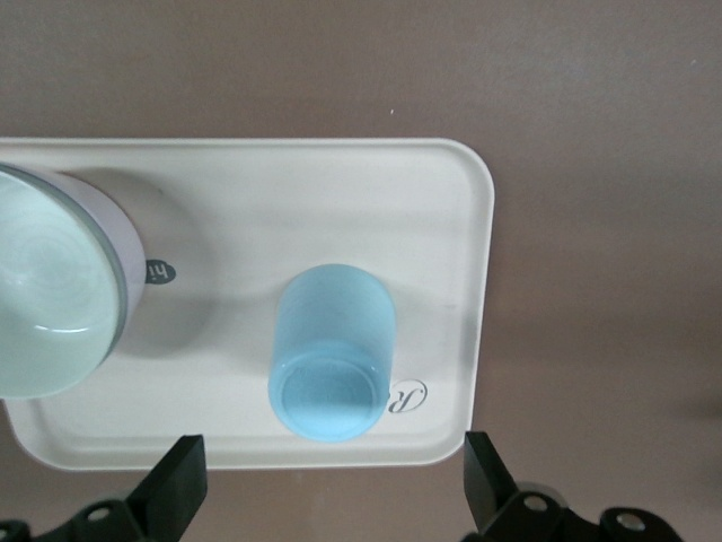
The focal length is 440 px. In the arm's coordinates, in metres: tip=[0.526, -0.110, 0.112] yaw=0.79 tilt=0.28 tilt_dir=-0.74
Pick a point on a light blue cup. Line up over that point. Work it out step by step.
Light blue cup: at (334, 339)
Spot straight below the gripper: (340, 385)
Offset right in the picture ~ -0.003 m
Offset up in the picture ~ 0.018 m
Picture right, in the arm's axes = (cos(yaw), sin(yaw)) = (cos(0.79), sin(0.79)) = (0.704, 0.710)
Picture up, in the arm's axes = (-sin(yaw), cos(yaw)) = (-0.710, 0.704)
Move = offset right * picture right + offset up * picture up = -0.003 * (0.704, 0.710) + 0.018 * (-0.710, 0.704) = (-0.015, 0.011) m
Goal = tip + move = (0.526, -0.110) + (-0.015, 0.011) = (0.511, -0.099) m
Length of the move = sqrt((-0.015)**2 + 0.011**2) = 0.019 m
Already lined up (within 0.02 m)? 0.019 < 0.02, so yes
